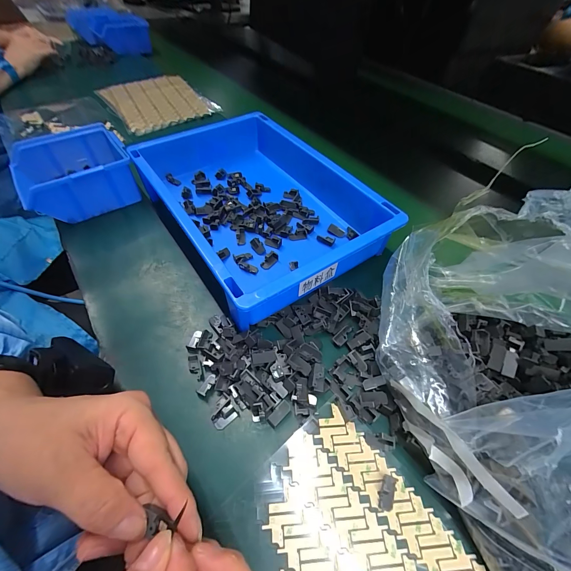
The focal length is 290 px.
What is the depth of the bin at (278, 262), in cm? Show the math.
Edge pixels: (158, 137), (262, 320)
Physical span ≈ 26.7 cm
Span in pixels = √((262 - 158)² + (320 - 137)²) = 210 px
Depth = focal length · physical span / span in pixels = 290 · 26.7 / 210 = 36.9 cm
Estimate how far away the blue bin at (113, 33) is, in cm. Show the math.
Edge pixels: (65, 18), (151, 41)
Physical span ≈ 23.8 cm
Span in pixels = √((151 - 65)² + (41 - 18)²) = 89 px
Depth = focal length · physical span / span in pixels = 290 · 23.8 / 89 = 77.6 cm
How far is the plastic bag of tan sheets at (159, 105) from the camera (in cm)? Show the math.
Edge pixels: (95, 92), (221, 110)
Physical span ≈ 26.6 cm
Span in pixels = √((221 - 95)² + (110 - 92)²) = 127 px
Depth = focal length · physical span / span in pixels = 290 · 26.6 / 127 = 60.7 cm
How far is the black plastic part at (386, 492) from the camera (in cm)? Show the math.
Edge pixels: (390, 475), (383, 511)
Physical span ≈ 2.8 cm
Span in pixels = √((390 - 383)² + (511 - 475)²) = 37 px
Depth = focal length · physical span / span in pixels = 290 · 2.8 / 37 = 21.9 cm
